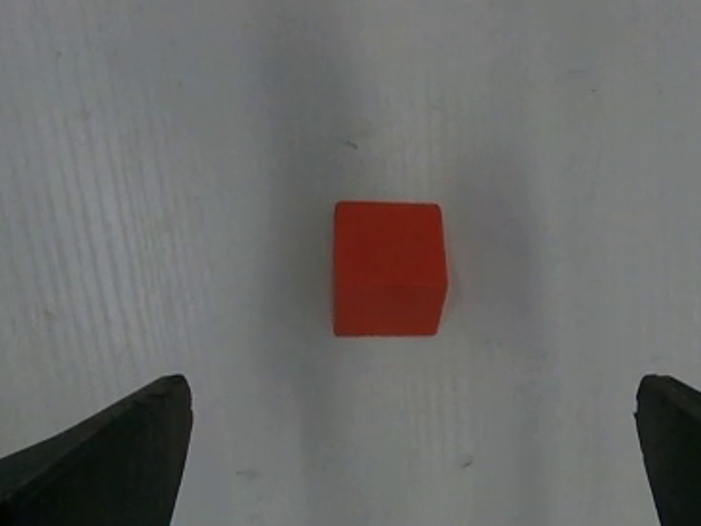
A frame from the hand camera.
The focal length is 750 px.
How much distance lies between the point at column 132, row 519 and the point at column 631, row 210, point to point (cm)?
around 15.8 centimeters
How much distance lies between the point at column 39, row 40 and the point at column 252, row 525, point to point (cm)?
around 14.7 centimeters
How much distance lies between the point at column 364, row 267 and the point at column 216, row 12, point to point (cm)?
around 7.7 centimeters
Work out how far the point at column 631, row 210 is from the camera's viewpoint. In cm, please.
around 21.1 centimeters
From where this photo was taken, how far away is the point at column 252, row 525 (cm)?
around 22.7 centimeters
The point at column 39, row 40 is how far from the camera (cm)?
around 20.4 centimeters
